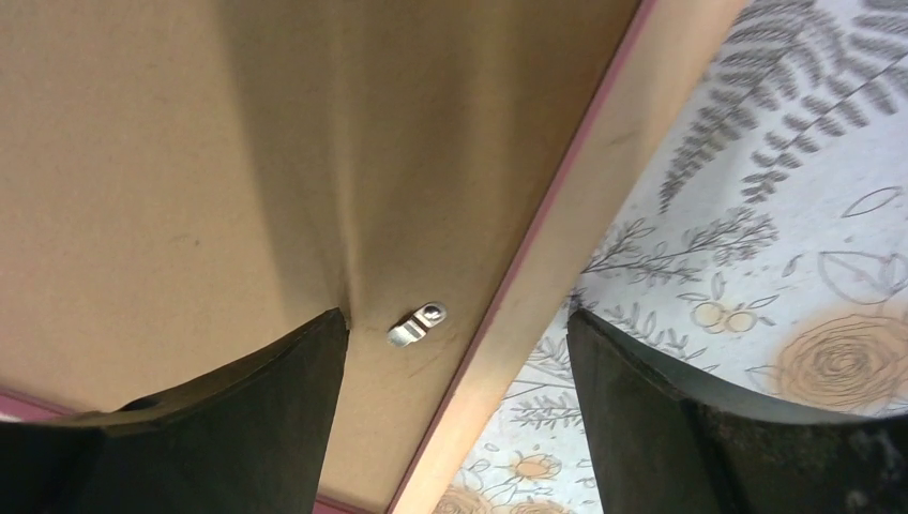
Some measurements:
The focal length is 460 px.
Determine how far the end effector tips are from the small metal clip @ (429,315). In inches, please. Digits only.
0.4
